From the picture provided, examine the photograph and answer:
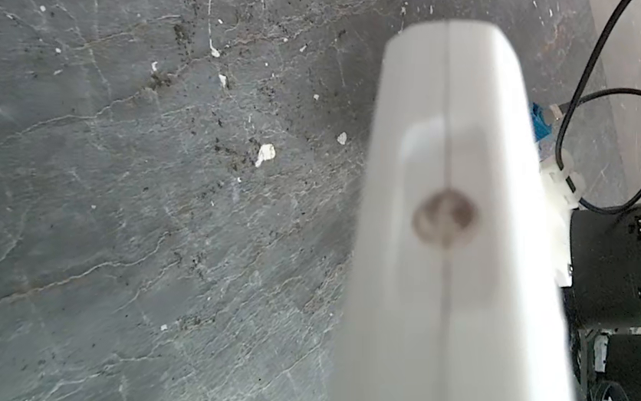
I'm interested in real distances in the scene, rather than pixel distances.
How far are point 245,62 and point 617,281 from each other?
208 millimetres

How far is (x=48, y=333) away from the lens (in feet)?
0.705

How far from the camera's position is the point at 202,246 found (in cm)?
25.0

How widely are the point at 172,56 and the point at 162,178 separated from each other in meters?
0.049

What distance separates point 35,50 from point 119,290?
0.086m

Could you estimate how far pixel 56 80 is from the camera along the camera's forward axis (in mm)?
217

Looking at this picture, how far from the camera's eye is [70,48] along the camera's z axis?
22.1cm

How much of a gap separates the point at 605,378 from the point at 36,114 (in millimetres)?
497

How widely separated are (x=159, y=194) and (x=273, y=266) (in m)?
0.061

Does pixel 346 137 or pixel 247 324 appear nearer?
pixel 247 324

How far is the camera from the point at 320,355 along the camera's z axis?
11.29 inches

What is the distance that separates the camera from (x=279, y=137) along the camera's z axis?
0.279m

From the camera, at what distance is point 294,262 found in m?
0.280

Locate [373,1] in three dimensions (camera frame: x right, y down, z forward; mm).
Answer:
(33, -124, 336)

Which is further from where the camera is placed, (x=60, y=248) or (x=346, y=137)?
(x=346, y=137)

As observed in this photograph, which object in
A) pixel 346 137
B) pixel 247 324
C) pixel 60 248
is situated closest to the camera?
pixel 60 248

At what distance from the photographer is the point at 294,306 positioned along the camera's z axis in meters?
0.278

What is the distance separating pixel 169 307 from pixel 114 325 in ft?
0.063

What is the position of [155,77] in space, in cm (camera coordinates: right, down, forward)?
(-6.6, -5.0, 24.0)

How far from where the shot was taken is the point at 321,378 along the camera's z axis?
0.938ft

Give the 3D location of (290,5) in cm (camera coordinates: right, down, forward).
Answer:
(-1.6, -10.0, 28.9)

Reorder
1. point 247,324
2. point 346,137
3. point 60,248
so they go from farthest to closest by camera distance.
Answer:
point 346,137 → point 247,324 → point 60,248
